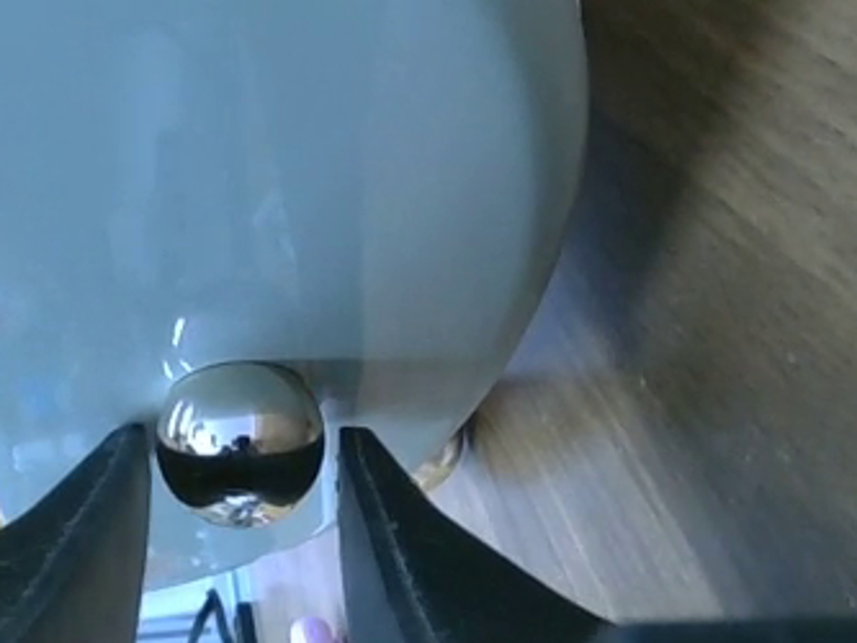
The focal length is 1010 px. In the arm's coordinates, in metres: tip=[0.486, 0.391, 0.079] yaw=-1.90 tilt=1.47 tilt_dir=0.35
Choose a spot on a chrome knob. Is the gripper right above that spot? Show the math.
Chrome knob: at (243, 438)
Where the gripper would land: (241, 447)
Gap right in the image ≈ 0.019 m
Gap up in the image ≈ 0.003 m
Image right, in the arm's axes = (cos(yaw), sin(yaw)) = (cos(-1.90), sin(-1.90)) = (-0.323, -0.946)
Image up, in the arm's axes = (-sin(yaw), cos(yaw)) = (0.946, -0.323)
Move = gap right · image right + gap up · image up = 0.019 · (-0.323, -0.946) + 0.003 · (0.946, -0.323) = (-0.003, -0.019) m
Goal = tip + move = (0.486, 0.391) + (-0.003, -0.019) = (0.483, 0.372) m
Distance to move = √((-0.003)² + (-0.019)²) = 0.019 m
Lined up (within 0.02 m)? 0.019 < 0.02, so yes
